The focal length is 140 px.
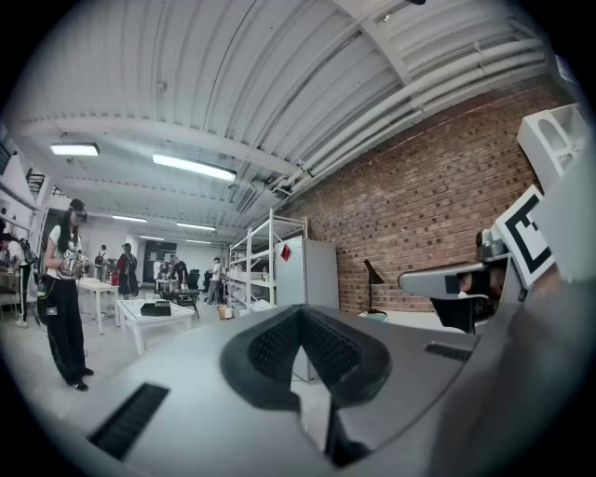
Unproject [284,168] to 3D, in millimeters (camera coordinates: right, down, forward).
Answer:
(-230, -1105, 2087)

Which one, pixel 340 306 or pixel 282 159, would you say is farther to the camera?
pixel 282 159

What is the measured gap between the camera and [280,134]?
5.375 feet

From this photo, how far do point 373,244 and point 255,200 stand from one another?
228.2 cm

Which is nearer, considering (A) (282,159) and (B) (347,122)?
(B) (347,122)

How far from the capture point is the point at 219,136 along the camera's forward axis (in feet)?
4.851

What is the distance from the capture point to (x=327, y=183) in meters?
1.989

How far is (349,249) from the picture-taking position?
1576 mm

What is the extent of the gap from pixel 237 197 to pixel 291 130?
2110 mm

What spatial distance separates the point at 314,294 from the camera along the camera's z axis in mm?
1299

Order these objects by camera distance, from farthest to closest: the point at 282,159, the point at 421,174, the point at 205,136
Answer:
the point at 282,159
the point at 205,136
the point at 421,174

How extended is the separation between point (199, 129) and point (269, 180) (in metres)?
1.436

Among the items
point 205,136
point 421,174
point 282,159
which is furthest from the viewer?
point 282,159

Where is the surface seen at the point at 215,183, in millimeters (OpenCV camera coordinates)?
(-1687, -1089, 2500)

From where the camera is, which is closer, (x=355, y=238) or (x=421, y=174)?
(x=421, y=174)

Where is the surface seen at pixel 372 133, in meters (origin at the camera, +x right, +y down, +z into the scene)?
(0.774, -1.106, 1.191)

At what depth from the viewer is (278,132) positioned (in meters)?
1.607

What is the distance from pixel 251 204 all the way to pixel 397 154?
2.649 meters

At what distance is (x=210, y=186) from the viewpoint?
2571mm

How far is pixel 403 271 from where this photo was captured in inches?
42.28

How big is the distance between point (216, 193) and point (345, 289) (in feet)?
10.378

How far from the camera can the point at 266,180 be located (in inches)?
100.66

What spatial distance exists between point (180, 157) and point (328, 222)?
83.94 inches
